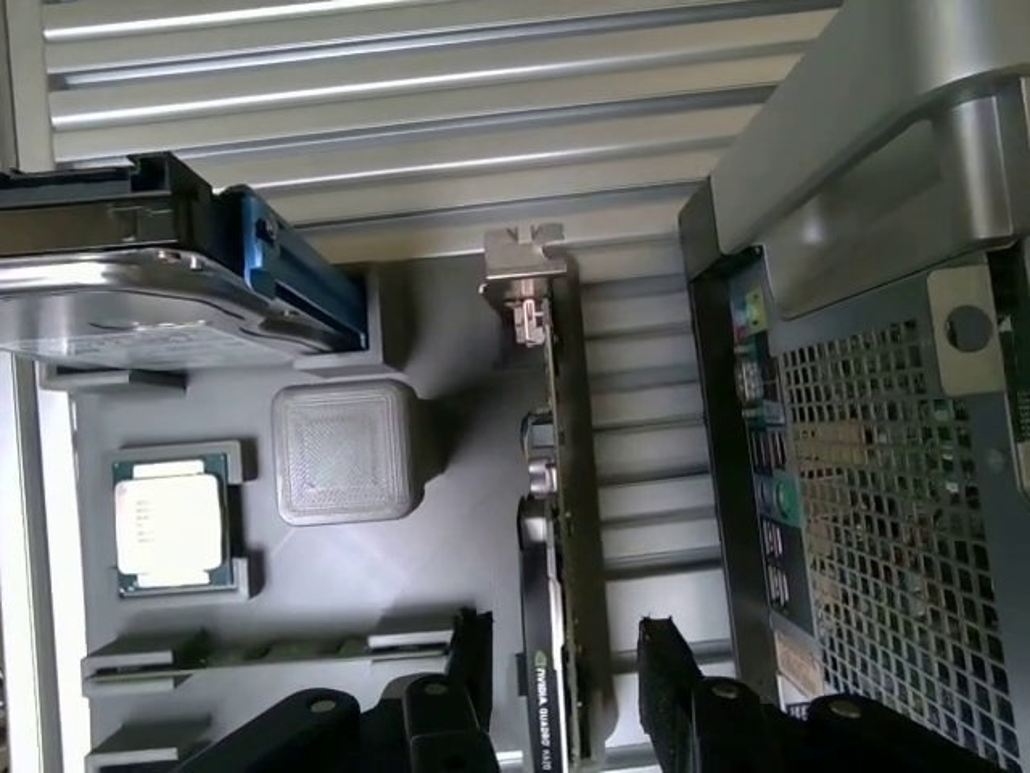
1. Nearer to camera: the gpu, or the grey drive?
The grey drive.
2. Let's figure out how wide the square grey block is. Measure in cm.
Around 2.9 centimeters.
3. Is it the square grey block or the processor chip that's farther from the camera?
The processor chip.
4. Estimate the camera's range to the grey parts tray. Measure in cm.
Around 26.4 centimeters.
